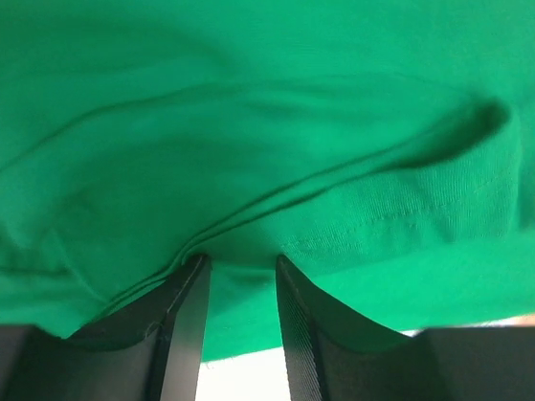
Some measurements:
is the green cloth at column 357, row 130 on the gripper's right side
Yes.

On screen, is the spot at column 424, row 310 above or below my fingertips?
Below.

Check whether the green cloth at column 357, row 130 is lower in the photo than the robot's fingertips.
No.

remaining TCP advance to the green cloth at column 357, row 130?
About 2 cm.

